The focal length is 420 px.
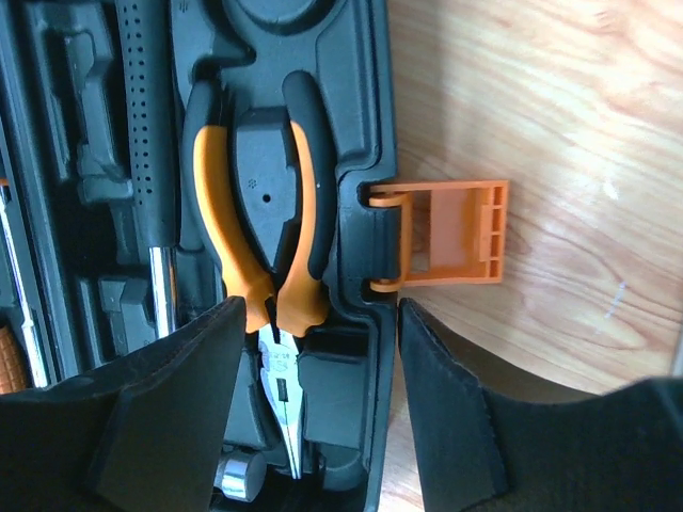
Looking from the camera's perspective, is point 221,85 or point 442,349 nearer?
point 442,349

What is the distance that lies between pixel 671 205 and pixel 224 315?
0.482 ft

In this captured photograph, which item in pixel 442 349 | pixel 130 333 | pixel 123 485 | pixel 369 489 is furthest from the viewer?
pixel 130 333

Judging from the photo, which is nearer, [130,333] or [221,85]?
[221,85]

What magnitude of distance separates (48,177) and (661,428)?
201mm

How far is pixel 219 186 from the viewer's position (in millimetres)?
152

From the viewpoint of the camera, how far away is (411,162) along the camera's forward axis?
0.506 ft

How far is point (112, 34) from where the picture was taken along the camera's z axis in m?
0.157

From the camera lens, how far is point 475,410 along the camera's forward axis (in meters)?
0.068

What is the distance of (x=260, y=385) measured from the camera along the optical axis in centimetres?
17.0

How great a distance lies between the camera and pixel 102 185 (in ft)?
0.565

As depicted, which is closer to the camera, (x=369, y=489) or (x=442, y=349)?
(x=442, y=349)

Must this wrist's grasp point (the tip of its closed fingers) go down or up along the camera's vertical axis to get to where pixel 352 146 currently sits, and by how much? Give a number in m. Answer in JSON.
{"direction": "up", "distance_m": 0.053}

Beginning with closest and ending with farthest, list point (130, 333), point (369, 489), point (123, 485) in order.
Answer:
point (123, 485) → point (369, 489) → point (130, 333)

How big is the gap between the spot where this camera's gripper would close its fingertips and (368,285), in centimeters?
2.1

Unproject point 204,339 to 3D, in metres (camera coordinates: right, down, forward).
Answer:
(-0.033, 0.022, 0.103)

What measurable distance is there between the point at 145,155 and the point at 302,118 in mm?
64

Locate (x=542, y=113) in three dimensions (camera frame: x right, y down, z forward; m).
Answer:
(0.068, -0.047, 0.138)

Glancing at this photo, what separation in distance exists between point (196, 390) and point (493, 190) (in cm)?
11.2

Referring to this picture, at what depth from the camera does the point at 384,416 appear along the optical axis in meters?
0.145

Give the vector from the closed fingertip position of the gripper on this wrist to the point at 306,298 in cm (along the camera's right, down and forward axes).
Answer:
(-0.5, -0.3, 0.1)

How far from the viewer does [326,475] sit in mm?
187

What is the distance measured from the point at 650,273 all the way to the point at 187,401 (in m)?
0.150

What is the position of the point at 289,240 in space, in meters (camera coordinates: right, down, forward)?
(-0.018, -0.005, 0.154)

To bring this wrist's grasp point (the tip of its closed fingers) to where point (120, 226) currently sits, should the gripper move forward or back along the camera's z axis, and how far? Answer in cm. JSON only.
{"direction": "forward", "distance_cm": 4.1}

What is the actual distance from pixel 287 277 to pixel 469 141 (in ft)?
0.266

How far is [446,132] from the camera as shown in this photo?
148 millimetres
